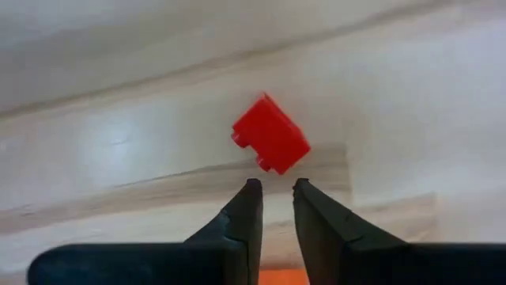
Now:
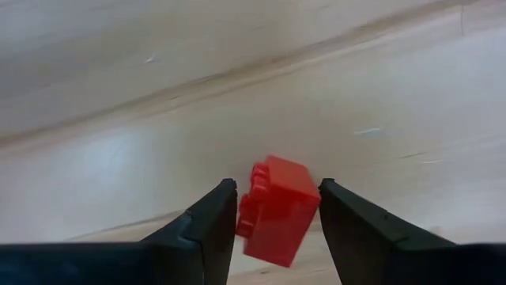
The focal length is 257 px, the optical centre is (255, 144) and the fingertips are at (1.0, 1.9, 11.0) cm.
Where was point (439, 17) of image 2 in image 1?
[439, 10]
